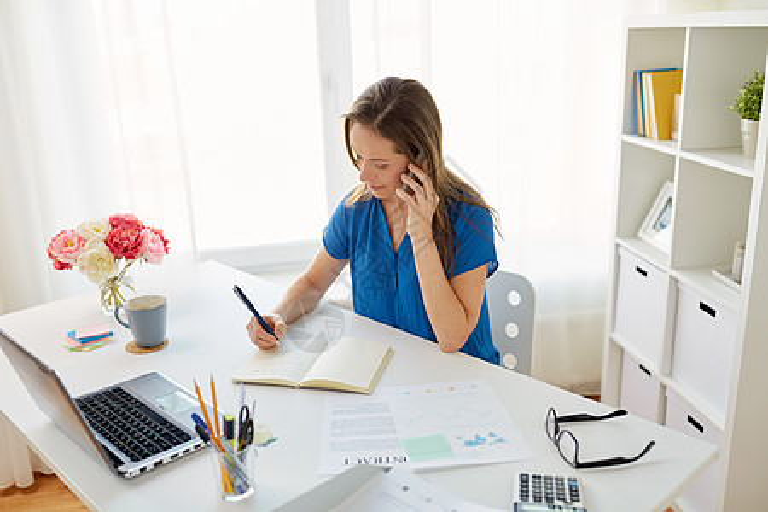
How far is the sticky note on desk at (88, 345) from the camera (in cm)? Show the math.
Endpoints: (64, 344), (107, 343)
Physical span ~ 9.9 cm
Span in pixels = sqrt((107 - 64)**2 + (344 - 343)**2) = 43 px
Focal length ~ 740 px
Depth = focal length * physical span / span in pixels = 740 * 9.9 / 43 = 170.4 cm
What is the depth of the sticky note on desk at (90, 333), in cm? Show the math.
Endpoints: (69, 338), (110, 328)
Physical span ~ 9.9 cm
Span in pixels = sqrt((110 - 69)**2 + (338 - 328)**2) = 42 px
Depth = focal length * physical span / span in pixels = 740 * 9.9 / 42 = 174.4 cm
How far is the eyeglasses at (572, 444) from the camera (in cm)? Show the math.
Endpoints: (548, 437), (655, 441)
Physical span ~ 17.9 cm
Span in pixels = sqrt((655 - 548)**2 + (441 - 437)**2) = 107 px
Depth = focal length * physical span / span in pixels = 740 * 17.9 / 107 = 123.8 cm
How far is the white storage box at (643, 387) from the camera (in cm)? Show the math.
Endpoints: (622, 352), (658, 421)
Physical span ~ 26.8 cm
Span in pixels = sqrt((658 - 622)**2 + (421 - 352)**2) = 78 px
Depth = focal length * physical span / span in pixels = 740 * 26.8 / 78 = 254.3 cm
